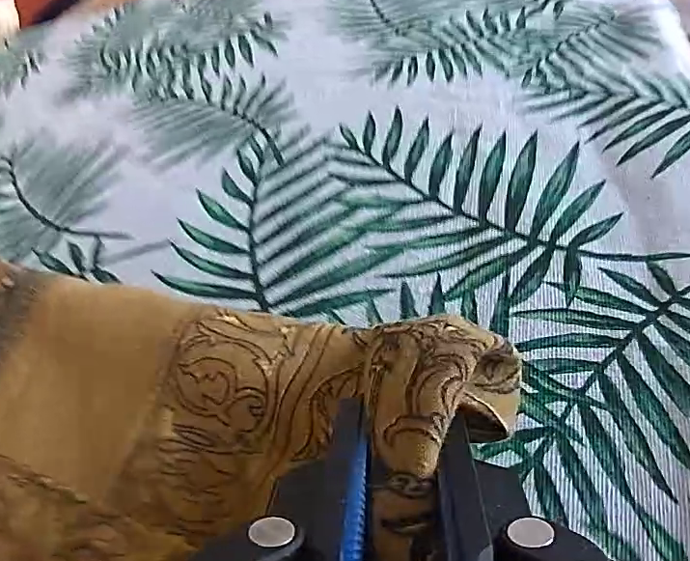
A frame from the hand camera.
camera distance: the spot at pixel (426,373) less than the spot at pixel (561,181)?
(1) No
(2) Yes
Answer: 2
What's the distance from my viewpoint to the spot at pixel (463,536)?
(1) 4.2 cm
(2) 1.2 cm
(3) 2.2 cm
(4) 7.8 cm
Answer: 4
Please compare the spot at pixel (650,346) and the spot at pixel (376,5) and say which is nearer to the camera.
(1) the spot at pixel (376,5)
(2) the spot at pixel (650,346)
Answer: 2
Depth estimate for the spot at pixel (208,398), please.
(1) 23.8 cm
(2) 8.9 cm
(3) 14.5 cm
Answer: 3
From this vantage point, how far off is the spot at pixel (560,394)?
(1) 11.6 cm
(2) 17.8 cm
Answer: 2
